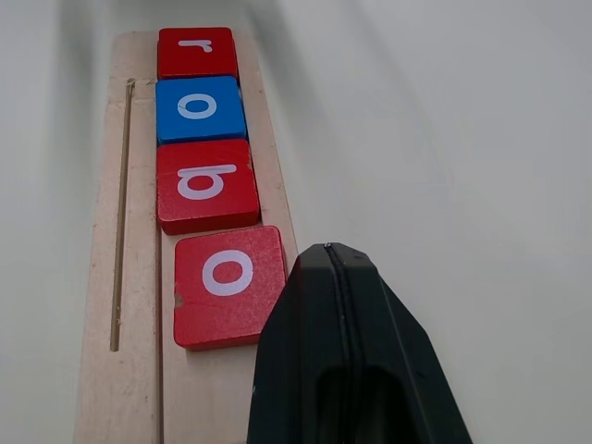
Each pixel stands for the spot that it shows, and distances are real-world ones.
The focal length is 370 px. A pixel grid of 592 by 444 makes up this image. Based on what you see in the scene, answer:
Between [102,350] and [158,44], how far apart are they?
0.399ft

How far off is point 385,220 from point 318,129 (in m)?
0.048

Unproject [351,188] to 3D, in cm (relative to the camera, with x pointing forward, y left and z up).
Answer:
(13.8, -2.2, 1.3)

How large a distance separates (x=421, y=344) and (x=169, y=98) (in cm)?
12.1

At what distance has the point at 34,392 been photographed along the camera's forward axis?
9.5 cm

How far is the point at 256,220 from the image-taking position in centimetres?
11.9

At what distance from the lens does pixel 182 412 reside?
0.281ft

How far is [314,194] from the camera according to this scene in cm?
13.5

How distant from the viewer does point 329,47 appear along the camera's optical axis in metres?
0.178

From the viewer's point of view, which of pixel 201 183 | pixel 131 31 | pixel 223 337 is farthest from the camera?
pixel 131 31

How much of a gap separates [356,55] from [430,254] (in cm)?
10.6

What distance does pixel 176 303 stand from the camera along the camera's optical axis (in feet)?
0.321

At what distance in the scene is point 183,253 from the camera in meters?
0.105

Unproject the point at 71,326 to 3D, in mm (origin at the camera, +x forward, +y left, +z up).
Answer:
(104, 64, -30)

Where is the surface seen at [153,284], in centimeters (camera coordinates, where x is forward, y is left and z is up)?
(10.7, 4.1, -1.8)

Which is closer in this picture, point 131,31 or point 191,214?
point 191,214

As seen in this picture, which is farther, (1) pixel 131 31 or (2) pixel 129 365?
(1) pixel 131 31

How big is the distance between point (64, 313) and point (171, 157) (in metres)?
0.058

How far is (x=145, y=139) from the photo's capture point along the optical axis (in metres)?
0.132

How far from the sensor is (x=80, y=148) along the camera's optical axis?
134 millimetres

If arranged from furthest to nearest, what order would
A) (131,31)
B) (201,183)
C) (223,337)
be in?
(131,31), (201,183), (223,337)

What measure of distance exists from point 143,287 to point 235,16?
145mm

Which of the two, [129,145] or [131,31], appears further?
[131,31]
